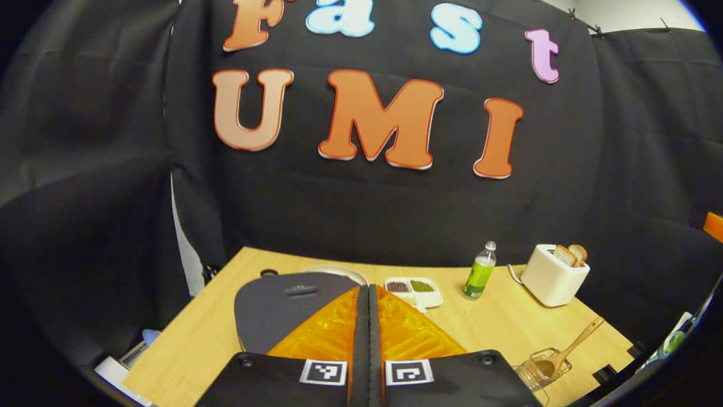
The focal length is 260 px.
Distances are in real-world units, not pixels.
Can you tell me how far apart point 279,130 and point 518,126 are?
29.98 inches

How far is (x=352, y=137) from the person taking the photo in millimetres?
730

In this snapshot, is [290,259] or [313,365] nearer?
[313,365]

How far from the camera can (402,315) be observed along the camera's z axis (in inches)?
4.57

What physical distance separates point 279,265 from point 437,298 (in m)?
0.501

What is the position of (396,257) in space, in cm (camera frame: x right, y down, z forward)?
(11.6, 21.0, 84.3)

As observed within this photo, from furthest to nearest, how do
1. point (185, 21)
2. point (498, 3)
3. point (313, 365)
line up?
point (185, 21), point (498, 3), point (313, 365)

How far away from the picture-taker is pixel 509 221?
76.7 cm

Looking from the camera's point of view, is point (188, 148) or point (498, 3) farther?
point (188, 148)

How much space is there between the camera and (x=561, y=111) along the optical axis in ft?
2.061

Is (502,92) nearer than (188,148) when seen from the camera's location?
Yes

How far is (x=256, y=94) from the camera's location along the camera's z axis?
0.702m

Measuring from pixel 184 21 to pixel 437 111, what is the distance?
1.085m

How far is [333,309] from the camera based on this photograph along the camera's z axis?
12.4cm

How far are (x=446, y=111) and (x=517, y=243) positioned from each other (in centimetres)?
58.0

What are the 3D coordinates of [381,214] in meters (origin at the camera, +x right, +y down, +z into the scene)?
(0.061, 0.040, 0.796)

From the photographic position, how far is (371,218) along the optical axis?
31.64 inches

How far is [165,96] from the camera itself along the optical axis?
68.6cm

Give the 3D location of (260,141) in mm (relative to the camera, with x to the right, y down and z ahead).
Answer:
(-331, -220, 762)

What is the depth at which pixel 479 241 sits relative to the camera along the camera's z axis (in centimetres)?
79.7

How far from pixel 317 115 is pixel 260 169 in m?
0.279

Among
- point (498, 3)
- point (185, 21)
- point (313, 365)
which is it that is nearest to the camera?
point (313, 365)

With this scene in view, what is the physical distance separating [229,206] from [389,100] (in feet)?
2.360
